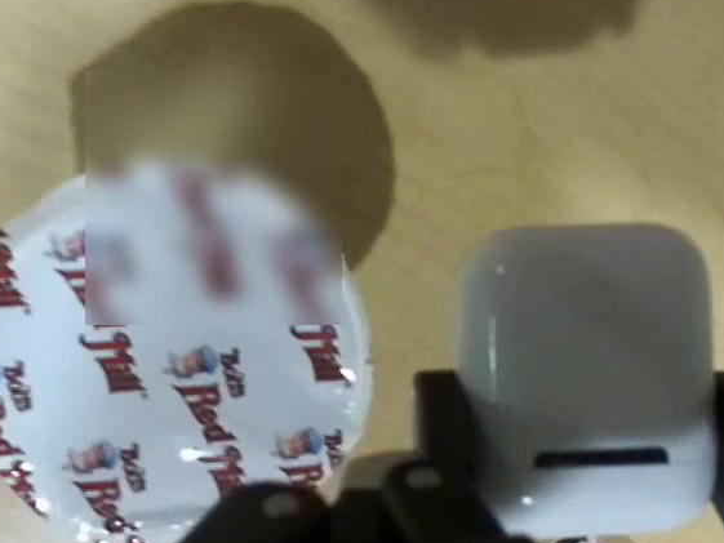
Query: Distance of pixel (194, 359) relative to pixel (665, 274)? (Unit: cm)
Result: 12.9 cm.
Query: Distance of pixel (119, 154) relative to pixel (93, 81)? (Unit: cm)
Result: 2.3 cm.
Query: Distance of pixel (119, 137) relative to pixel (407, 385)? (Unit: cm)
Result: 12.8 cm.
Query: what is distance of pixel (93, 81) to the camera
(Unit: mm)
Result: 312 mm.
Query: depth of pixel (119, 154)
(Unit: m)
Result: 0.315 m.
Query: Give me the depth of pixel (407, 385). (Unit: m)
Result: 0.338 m.
